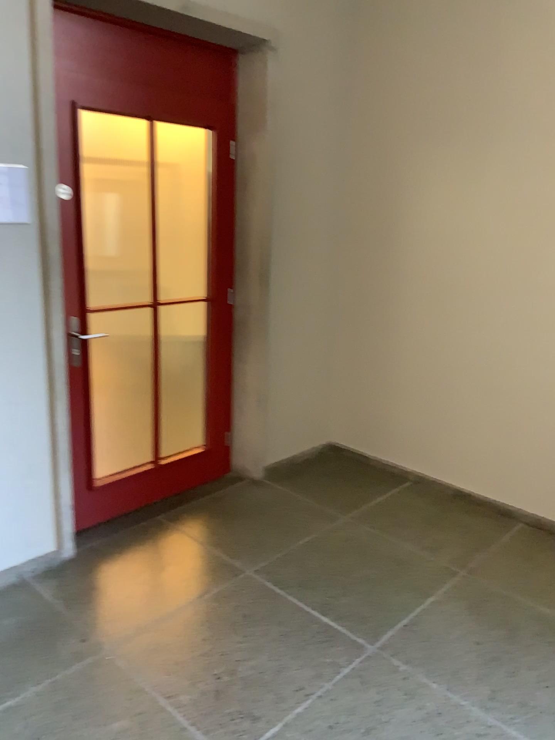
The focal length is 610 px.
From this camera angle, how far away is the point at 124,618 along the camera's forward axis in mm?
2412

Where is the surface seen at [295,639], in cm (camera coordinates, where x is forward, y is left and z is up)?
(236, -7, -106)

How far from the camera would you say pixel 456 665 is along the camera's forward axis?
2248 mm

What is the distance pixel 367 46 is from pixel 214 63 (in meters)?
0.98

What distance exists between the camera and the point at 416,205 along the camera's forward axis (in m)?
3.50

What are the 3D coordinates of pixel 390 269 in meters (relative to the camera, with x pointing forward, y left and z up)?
(3.68, -0.68, 0.56)

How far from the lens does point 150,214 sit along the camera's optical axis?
2.98 metres

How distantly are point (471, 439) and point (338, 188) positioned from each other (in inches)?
66.7

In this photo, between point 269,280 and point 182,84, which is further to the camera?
point 269,280

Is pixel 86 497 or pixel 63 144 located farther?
pixel 86 497

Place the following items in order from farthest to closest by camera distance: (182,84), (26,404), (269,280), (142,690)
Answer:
1. (269,280)
2. (182,84)
3. (26,404)
4. (142,690)

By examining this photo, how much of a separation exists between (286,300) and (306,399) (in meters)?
0.70

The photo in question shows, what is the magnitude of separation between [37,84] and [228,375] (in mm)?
1802

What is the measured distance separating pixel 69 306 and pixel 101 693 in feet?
5.17

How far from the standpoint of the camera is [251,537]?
3047mm

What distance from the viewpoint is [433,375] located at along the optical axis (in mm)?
3584

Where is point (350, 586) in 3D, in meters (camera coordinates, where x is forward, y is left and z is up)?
(2.69, -0.32, -0.98)

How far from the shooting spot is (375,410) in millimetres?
3898

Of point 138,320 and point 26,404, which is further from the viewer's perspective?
point 138,320

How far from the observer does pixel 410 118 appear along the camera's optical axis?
3.43m

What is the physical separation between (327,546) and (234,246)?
1.67 meters

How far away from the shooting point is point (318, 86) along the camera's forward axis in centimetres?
348

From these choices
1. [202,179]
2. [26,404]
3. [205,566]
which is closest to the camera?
[26,404]
